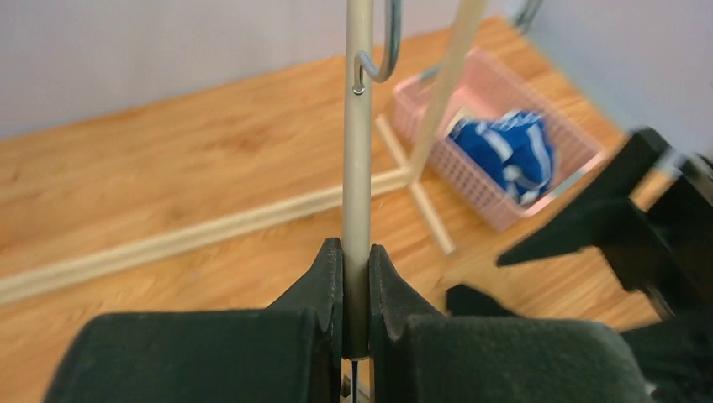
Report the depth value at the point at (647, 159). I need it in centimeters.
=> I'd estimate 19.5 cm.
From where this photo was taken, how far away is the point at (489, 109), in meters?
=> Maybe 0.686 m.
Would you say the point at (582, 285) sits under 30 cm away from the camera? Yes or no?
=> no
